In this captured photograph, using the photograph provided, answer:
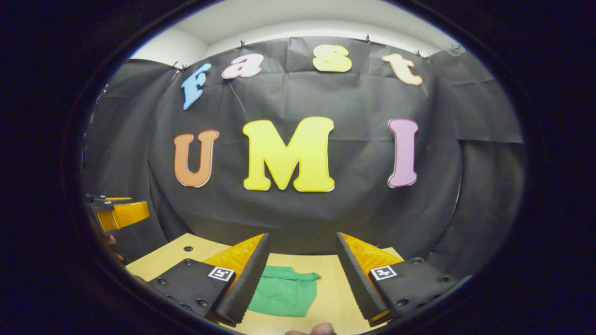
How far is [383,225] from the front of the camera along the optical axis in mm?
514

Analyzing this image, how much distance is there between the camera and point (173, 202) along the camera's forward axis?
0.581 m

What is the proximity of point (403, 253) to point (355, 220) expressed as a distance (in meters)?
0.399

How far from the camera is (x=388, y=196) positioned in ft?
1.638

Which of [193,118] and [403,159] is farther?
[193,118]

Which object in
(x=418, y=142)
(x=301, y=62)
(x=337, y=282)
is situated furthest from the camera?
(x=301, y=62)

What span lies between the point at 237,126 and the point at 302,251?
0.664 meters

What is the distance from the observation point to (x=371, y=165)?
19.93 inches

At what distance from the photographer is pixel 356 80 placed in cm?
53.5

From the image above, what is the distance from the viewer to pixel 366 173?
20.04 inches

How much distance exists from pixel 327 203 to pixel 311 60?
0.774m

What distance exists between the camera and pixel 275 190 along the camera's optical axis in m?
0.549

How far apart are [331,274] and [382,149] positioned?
570 millimetres

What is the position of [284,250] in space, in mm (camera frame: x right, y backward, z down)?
(-64, -566, 388)

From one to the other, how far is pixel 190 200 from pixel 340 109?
2.719 feet

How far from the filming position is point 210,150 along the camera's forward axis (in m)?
0.575

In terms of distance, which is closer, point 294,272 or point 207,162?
point 294,272

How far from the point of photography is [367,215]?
0.515 m

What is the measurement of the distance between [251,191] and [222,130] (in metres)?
0.336

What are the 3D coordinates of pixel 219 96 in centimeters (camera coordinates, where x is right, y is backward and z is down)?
(-39.7, -57.6, -42.6)

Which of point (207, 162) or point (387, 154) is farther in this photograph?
point (207, 162)

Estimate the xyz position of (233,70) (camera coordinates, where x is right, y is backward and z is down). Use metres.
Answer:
(-0.356, -0.572, -0.628)

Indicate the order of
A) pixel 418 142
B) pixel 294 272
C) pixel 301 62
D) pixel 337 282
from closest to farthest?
pixel 337 282 → pixel 294 272 → pixel 418 142 → pixel 301 62
